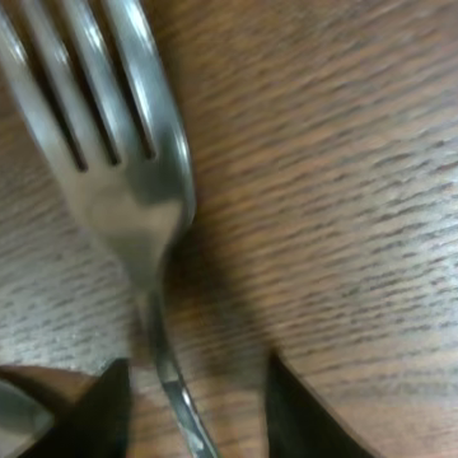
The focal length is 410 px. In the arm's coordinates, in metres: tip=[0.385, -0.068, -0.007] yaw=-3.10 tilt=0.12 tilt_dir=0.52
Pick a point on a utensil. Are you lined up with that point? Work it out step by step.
Utensil: at (125, 180)
Spot straight below the gripper: (194, 367)
Error right in the picture ≈ -0.013 m
Error up in the picture ≈ 0.048 m
Picture right, in the arm's axes = (cos(yaw), sin(yaw)) = (cos(-3.10), sin(-3.10)) = (-0.999, -0.042)
Picture up, in the arm's axes = (-sin(yaw), cos(yaw)) = (0.042, -0.999)
Move = error right · picture right + error up · picture up = -0.013 · (-0.999, -0.042) + 0.048 · (0.042, -0.999) = (0.015, -0.047) m
New position = tip + move = (0.385, -0.068) + (0.015, -0.047) = (0.400, -0.115) m
Length of the move = √(0.015² + (-0.047)²) = 0.049 m
Lined up (within 0.02 m)? 0.049 ≥ 0.02, so no
